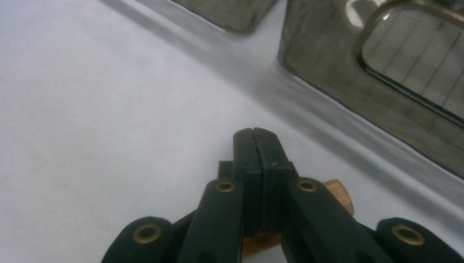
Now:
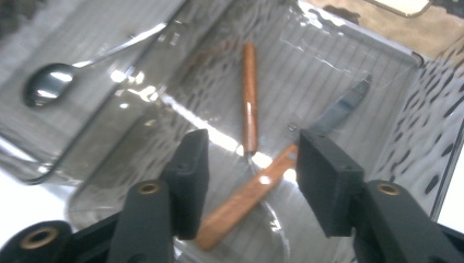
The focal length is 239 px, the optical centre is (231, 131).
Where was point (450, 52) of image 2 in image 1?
out of view
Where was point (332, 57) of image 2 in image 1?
out of view
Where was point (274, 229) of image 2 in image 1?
out of view
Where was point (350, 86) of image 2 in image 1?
out of view
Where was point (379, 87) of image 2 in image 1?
out of view
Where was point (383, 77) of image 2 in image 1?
out of view
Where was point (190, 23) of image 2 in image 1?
out of view
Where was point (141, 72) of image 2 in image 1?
out of view
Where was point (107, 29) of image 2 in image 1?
out of view
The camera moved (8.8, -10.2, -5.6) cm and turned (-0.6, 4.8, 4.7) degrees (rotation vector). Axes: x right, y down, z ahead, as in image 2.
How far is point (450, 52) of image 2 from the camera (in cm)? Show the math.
In image 1: out of view, so can't triangulate
Estimated depth ~ 18.8 cm
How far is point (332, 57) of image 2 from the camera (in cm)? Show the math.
In image 1: out of view, so can't triangulate
Estimated depth ~ 22.6 cm
